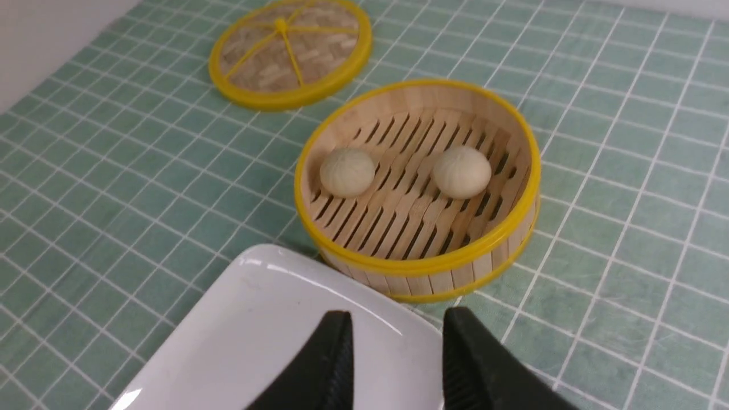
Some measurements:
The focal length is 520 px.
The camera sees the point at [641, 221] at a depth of 47 cm.
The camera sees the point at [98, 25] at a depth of 91 cm.
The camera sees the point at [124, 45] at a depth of 87 cm.
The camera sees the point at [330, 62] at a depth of 67 cm.
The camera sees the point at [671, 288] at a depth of 42 cm.
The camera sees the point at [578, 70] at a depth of 60 cm.
